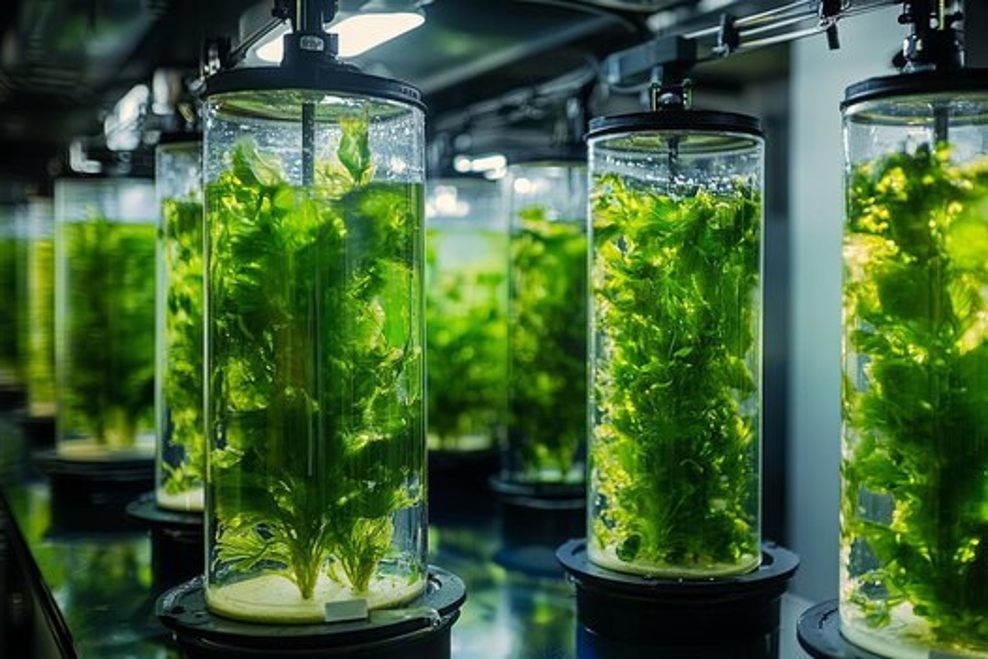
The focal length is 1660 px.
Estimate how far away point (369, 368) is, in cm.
175.4
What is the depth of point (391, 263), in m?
1.773
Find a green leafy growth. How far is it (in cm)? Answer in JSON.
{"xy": [947, 395], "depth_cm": 159.5}
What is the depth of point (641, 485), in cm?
193.4
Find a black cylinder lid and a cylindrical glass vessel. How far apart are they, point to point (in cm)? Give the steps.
Black cylinder lid: at (312, 81), depth ~ 171.1 cm
Cylindrical glass vessel: at (314, 344), depth ~ 172.8 cm
Offset across the image ~ 27.1 cm
Depth offset = 172.8 - 171.1 = 1.7 cm
Distance = sqrt(offset across the image**2 + depth offset**2) = sqrt(27.1**2 + 1.7**2) = 27.2 cm
